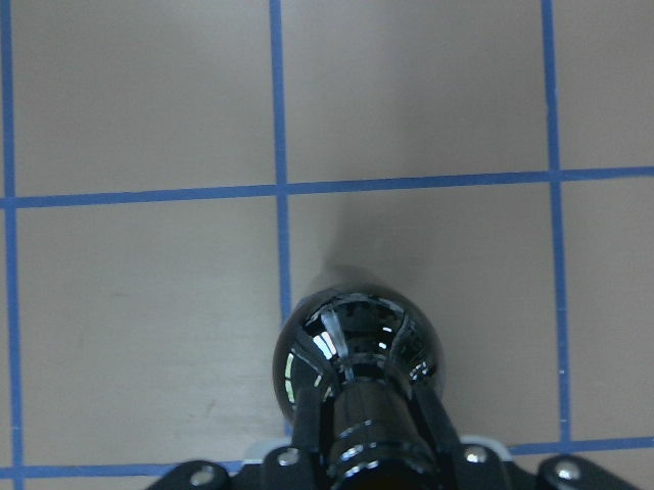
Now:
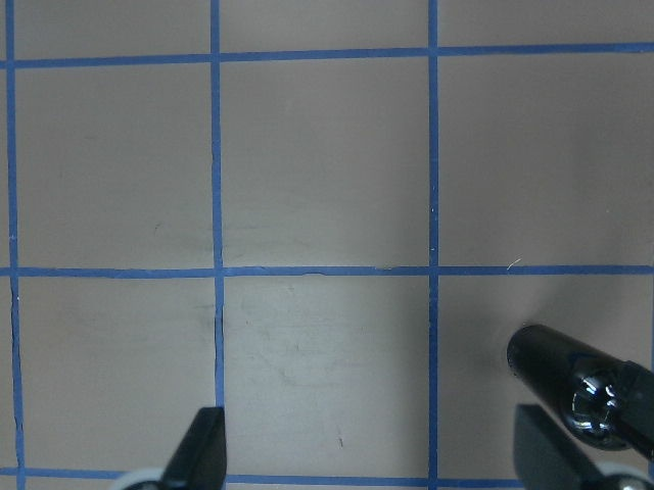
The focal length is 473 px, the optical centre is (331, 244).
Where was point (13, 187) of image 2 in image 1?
[18, 362]
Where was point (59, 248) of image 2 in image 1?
[83, 440]
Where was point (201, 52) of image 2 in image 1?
[263, 183]
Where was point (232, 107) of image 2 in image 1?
[305, 251]
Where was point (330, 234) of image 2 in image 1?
hidden
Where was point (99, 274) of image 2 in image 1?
[137, 471]
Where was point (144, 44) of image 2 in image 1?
[188, 174]
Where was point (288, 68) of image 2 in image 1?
[374, 201]
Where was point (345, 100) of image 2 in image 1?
[448, 238]
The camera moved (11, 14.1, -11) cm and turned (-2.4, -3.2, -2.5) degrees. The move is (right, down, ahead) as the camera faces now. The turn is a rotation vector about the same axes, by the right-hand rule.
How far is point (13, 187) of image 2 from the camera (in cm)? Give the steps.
Match in image 1: (18, 362)
Lens distortion: small
With the camera's turn undone = (18, 362) rotated by (2.4, 3.2, 2.5) degrees = (53, 325)
Parallax in y = 325 − 187 = 138 px
Pixels from centre = 325 − 244 = 81 px
Depth = (focal length × move down − pixels from centre × move ahead) ÷ parallax = (473 × 14.1 − 81 × (-11)) ÷ 138 = (6669.3 − (-891)) ÷ 138 = 7560.3 ÷ 138 = 54.8 cm
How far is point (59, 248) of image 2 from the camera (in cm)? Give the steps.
Match in image 1: (83, 440)
Lens distortion: small
With the camera's turn undone = (83, 440) rotated by (2.4, 3.2, 2.5) degrees = (112, 402)
Parallax in y = 402 − 248 = 154 px
Pixels from centre = 402 − 244 = 158 px
Depth = (focal length × move down − pixels from centre × move ahead) ÷ parallax = (473 × 14.1 − 158 × (-11)) ÷ 154 = (6669.3 − (-1738)) ÷ 154 = 8407.3 ÷ 154 = 54.6 cm
